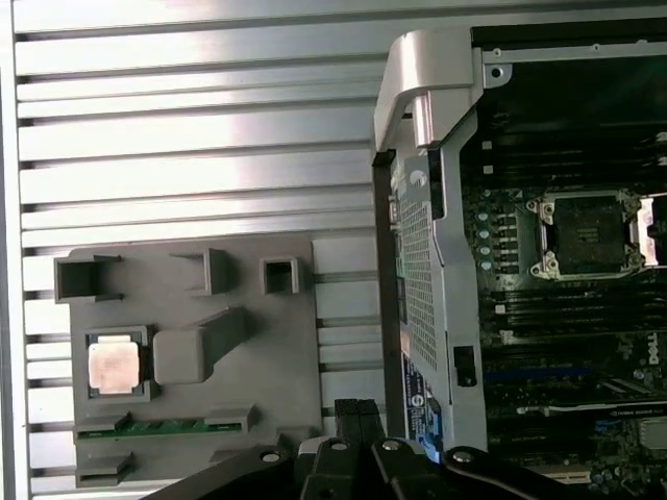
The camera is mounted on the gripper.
Between the spot at pixel <462, 152> and the spot at pixel <501, 50>, the lens is nearest to the spot at pixel <501, 50>.
Between the spot at pixel <293, 224> and the spot at pixel <172, 340>, the lens is nearest to the spot at pixel <172, 340>.
The camera is separated from the spot at pixel <312, 270> by 369 mm.
The spot at pixel <661, 328> sits 342 mm from the camera.
Along the camera's viewing axis, the spot at pixel <380, 381> is 368 mm out.
The spot at pixel <501, 50> and the spot at pixel <172, 340> are 228 mm apart.
The segment joining the spot at pixel <312, 270> and the spot at pixel <380, 381> has a length of 117 mm.
